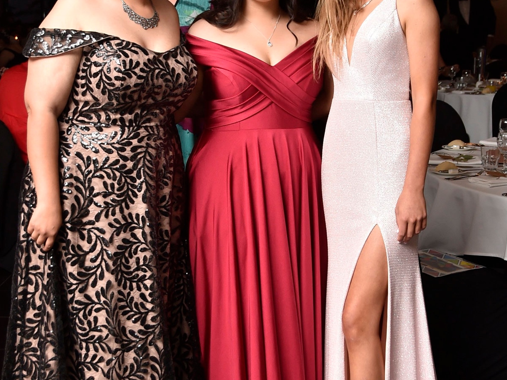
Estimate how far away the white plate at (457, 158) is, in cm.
358.0
